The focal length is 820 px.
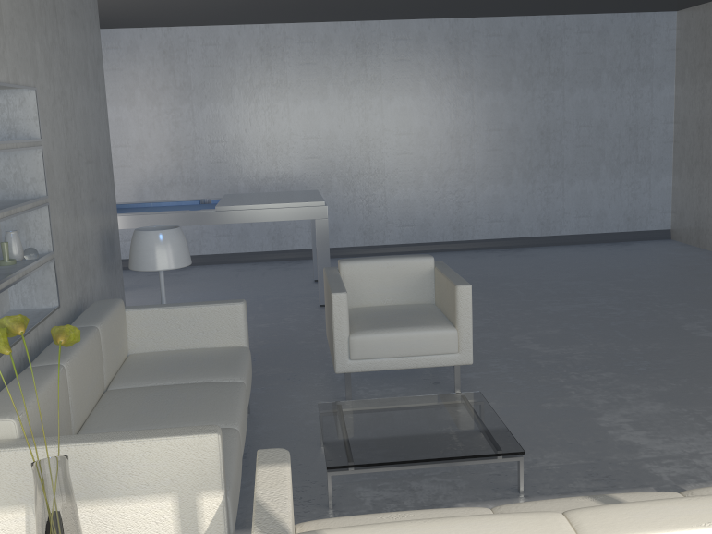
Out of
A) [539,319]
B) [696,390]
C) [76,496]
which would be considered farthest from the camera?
[539,319]

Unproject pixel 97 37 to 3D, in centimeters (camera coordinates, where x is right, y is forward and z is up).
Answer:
(-154, 490, 137)

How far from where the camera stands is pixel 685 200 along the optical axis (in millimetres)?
8923

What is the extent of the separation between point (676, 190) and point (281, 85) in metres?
4.52

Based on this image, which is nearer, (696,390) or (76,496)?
(76,496)

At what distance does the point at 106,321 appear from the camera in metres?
3.65

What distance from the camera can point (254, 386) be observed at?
185 inches

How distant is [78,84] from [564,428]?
3.06m

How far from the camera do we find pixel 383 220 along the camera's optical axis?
8980 millimetres

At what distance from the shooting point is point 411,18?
852cm

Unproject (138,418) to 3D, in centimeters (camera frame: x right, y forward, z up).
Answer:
(-84, 316, -58)

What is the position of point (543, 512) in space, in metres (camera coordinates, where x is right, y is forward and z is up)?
(0.39, 1.71, -0.51)

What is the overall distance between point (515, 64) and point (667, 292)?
333 cm

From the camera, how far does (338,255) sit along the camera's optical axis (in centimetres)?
899

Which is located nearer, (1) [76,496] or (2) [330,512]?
(1) [76,496]

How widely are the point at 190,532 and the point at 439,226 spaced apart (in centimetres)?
687

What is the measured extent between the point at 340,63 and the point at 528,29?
2058 millimetres

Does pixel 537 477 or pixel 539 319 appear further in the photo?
pixel 539 319

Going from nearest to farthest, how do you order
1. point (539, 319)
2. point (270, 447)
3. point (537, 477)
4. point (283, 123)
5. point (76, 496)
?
point (76, 496) → point (537, 477) → point (270, 447) → point (539, 319) → point (283, 123)

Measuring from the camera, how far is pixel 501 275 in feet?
25.0

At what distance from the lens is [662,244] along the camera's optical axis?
899cm

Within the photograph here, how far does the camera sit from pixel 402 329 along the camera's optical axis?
4344mm

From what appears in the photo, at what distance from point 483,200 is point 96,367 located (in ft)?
20.6
